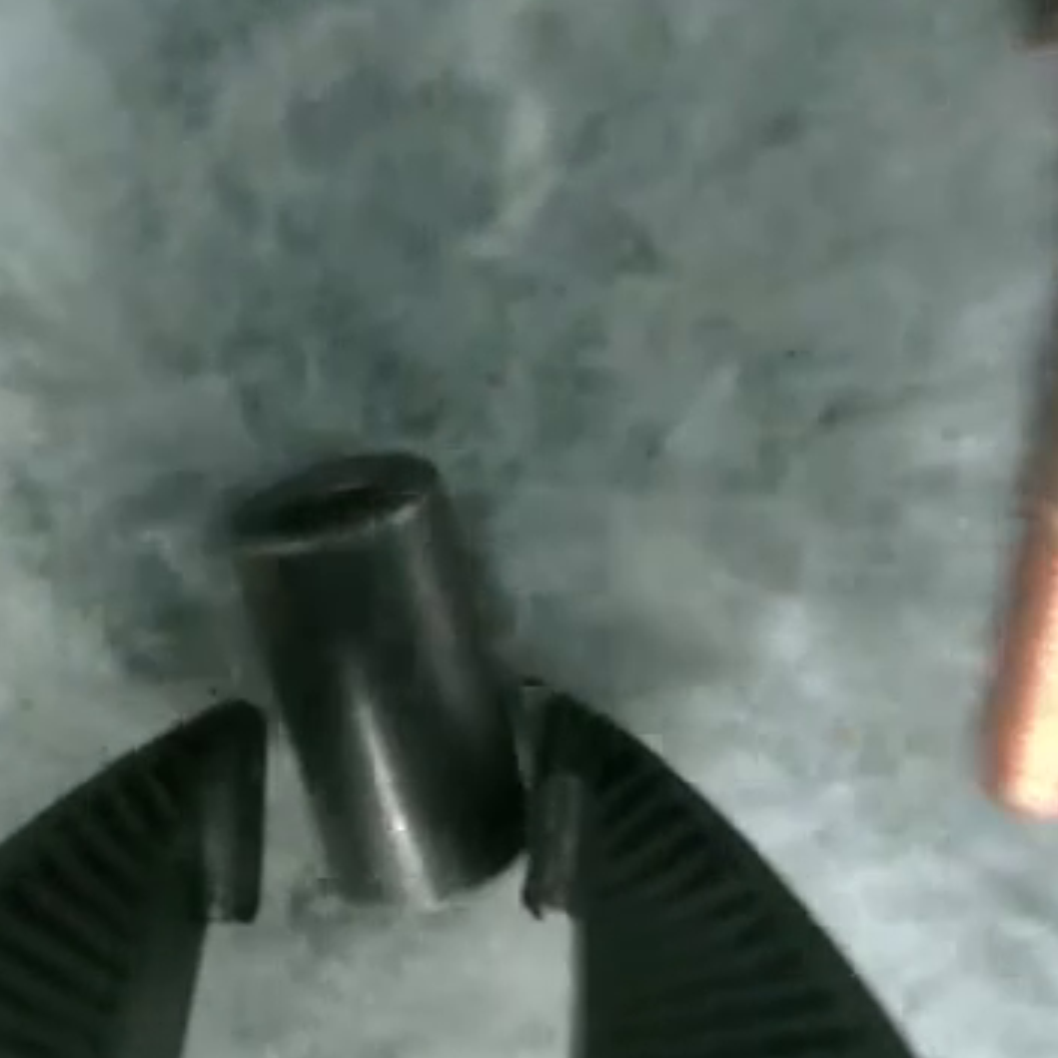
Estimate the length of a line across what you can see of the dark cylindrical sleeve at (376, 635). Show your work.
True size ≈ 3.7 cm
Endpoints: (320, 463), (460, 891)
Size in pixels = √((460 − 320)² + (891 − 463)²) = 450 px
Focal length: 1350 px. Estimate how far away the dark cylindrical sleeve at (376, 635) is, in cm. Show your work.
Depth = focal length × true size ÷ size in pixels = 1350 × 3.7 ÷ 450 = 11.1 cm
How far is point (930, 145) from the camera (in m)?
0.109
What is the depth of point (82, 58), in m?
0.106
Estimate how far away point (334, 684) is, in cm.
10.5
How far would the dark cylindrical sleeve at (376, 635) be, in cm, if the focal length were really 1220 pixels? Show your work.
Depth = focal length × true size ÷ size in pixels = 1220 × 3.7 ÷ 450 = 10.0 cm
